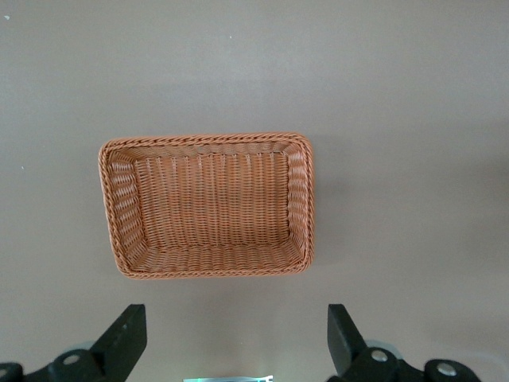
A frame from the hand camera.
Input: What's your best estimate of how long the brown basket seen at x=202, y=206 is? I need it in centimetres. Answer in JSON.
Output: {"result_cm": 34.0}
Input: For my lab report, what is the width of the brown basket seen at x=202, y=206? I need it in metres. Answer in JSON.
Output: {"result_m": 0.240}
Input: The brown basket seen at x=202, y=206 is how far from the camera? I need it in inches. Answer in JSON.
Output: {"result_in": 22.3}
